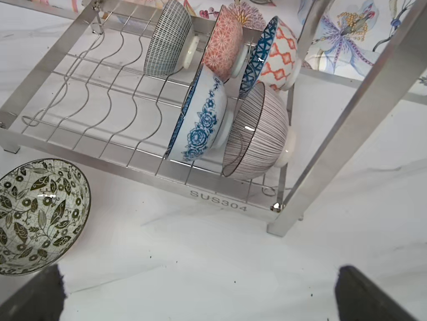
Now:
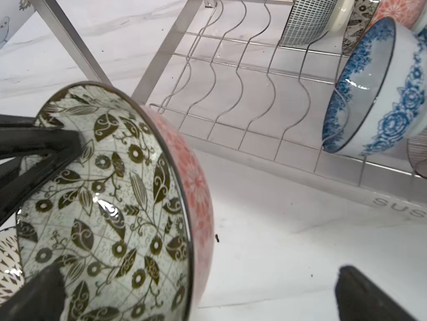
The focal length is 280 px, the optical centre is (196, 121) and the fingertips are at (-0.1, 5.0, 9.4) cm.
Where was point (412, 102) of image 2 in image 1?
[207, 122]
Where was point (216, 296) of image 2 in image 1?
[72, 284]
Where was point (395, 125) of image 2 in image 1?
[198, 137]
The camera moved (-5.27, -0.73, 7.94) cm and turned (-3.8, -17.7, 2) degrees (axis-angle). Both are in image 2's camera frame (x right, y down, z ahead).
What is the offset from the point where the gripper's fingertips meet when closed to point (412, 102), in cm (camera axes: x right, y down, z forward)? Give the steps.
In image 1: (207, 122)
Lens distortion: small
Without the rotation = (207, 122) rotated by (3.8, 17.7, -2) degrees = (297, 101)
Disparity in x = 297 − 412 = -115 px
Pixels from centre = 297 − 196 = 101 px
Depth = (focal length × move right − pixels from centre × move ahead) ÷ disparity = (280 × (-5.27) − 101 × 7.94) ÷ (-115) = (-1475.6 − 801.94) ÷ (-115) = -2277.54 ÷ (-115) = 19.8 cm
Right of the camera = (x − centre x) × depth ÷ focal length = (412 − 196) × 19.8 ÷ 280 = 15.3 cm
Down from the camera = (y − centre y) × depth ÷ focal length = (102 − 121) × 19.8 ÷ 280 = -1.3 cm
Offset = (right, down, depth) − fingertips = (15.3, -1.3, 19.8) − (-0.1, 5.0, 9.4) = (15.4, -6.3, 10.4) cm
Between the fingers? no
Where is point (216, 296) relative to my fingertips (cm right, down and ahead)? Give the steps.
In image 1: (72, 284)
Lens distortion: small
Without the rotation = (72, 284) rotated by (3.8, 17.7, -2) degrees = (173, 251)
Disparity in y = 251 − 296 = -45 px
Pixels from centre = 251 − 121 = 130 px
Depth = (focal length × move down − pixels from centre × move ahead) ÷ disparity = (280 × (-0.73) − 130 × 7.94) ÷ (-45) = (-204.4 − 1032.2) ÷ (-45) = -1236.6 ÷ (-45) = 27.5 cm
Right of the camera ≈ 1.9 cm
Down from the camera ≈ 16.2 cm
Offset = (right, down, depth) − fingertips = (1.9, 16.2, 27.5) − (-0.1, 5.0, 9.4) = (2.0, 11.2, 18.1) cm
Between the fingers? no
